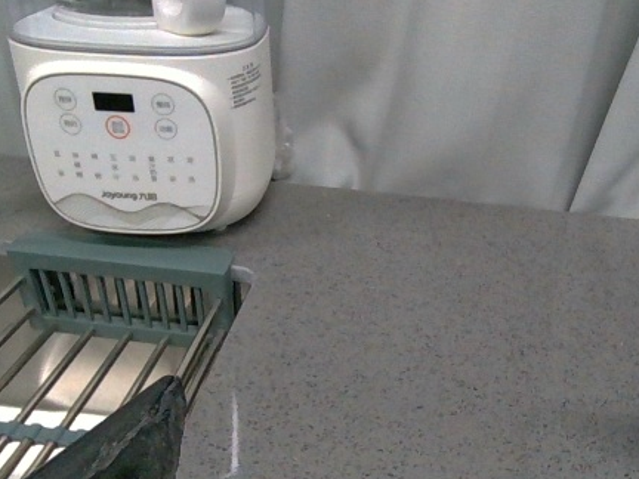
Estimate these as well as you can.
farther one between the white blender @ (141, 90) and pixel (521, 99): pixel (521, 99)
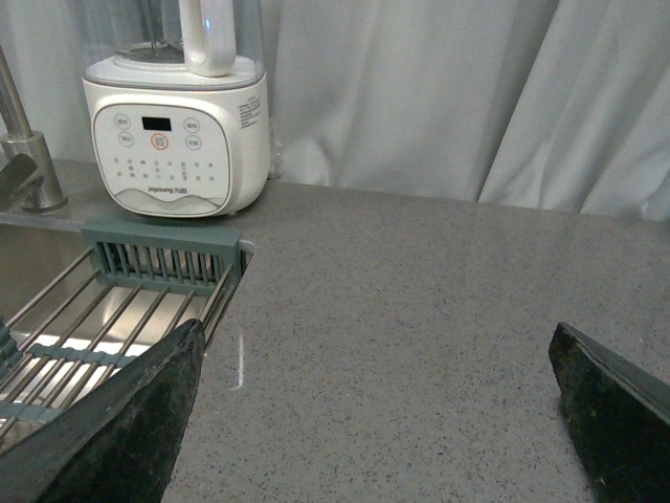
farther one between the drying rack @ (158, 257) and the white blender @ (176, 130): the drying rack
